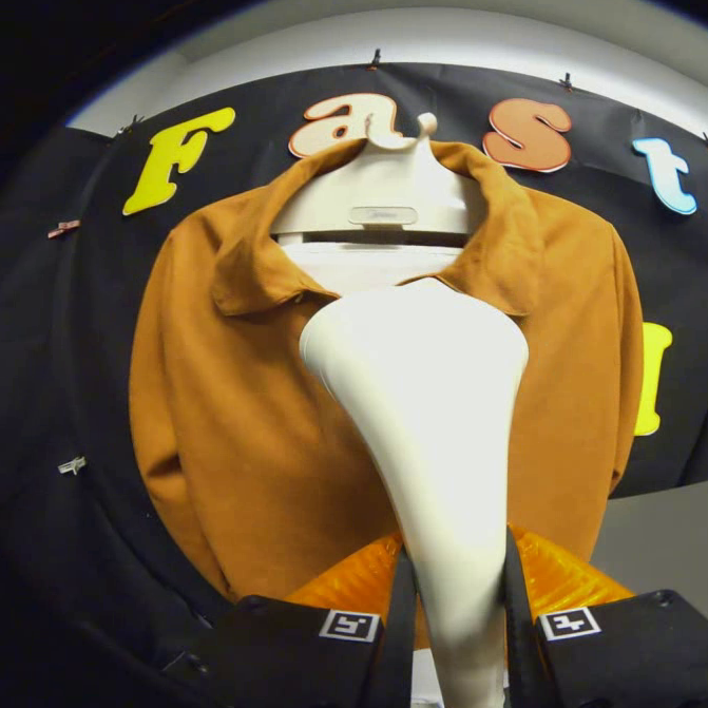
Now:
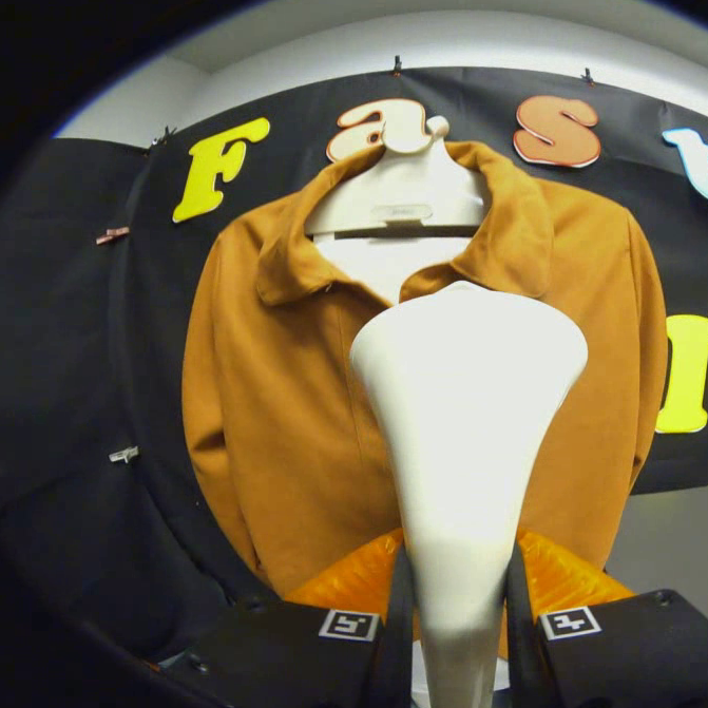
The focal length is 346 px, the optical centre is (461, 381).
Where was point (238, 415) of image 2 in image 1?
[194, 435]
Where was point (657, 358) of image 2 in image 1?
[636, 374]
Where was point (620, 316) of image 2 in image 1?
[603, 333]
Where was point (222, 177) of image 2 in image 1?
[177, 168]
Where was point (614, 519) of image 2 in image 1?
[595, 526]
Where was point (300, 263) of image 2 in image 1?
[266, 268]
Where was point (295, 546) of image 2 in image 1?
[267, 574]
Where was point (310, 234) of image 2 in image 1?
[275, 235]
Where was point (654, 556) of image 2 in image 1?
[626, 561]
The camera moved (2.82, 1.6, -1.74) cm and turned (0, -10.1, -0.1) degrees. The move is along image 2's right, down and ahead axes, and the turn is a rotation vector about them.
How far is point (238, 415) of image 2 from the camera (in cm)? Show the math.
Match in image 1: (194, 435)
Lens distortion: too large to triangulate
Depth by eye ≈ 25.9 cm
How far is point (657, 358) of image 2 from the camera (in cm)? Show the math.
Match in image 1: (636, 374)
Lens distortion: too large to triangulate
Depth by eye ≈ 25.5 cm
